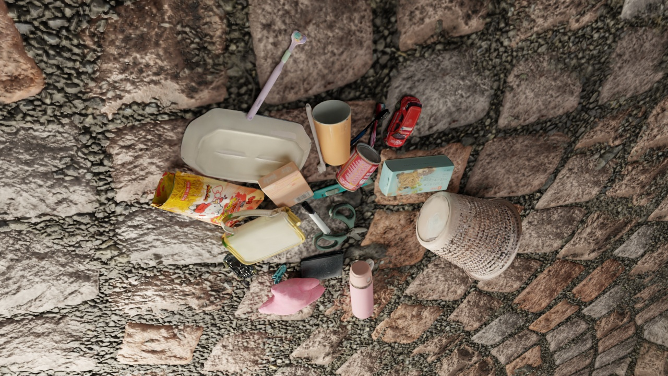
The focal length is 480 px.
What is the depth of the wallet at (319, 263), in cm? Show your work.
Endpoints: (300, 270), (343, 262)
Physical size ≈ 11.7 cm
Size in pixels = √((343 - 300)² + (270 - 262)²) = 44 px
Depth = focal length × physical size / size in pixels = 480 × 11.7 / 44 = 127.6 cm
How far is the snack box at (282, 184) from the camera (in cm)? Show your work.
Endpoints: (268, 196), (303, 177)
Physical size ≈ 8.7 cm
Size in pixels = √((303 - 268)² + (196 - 177)²) = 40 px
Depth = focal length × physical size / size in pixels = 480 × 8.7 / 40 = 104.4 cm
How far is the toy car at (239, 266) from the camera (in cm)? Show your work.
Endpoints: (223, 258), (253, 274)
Physical size ≈ 8.2 cm
Size in pixels = √((253 - 223)² + (274 - 258)²) = 34 px
Depth = focal length × physical size / size in pixels = 480 × 8.2 / 34 = 115.8 cm
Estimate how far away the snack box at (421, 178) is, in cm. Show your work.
Endpoints: (379, 179), (453, 171)
Physical size ≈ 17.7 cm
Size in pixels = √((453 - 379)² + (179 - 171)²) = 74 px
Depth = focal length × physical size / size in pixels = 480 × 17.7 / 74 = 114.8 cm
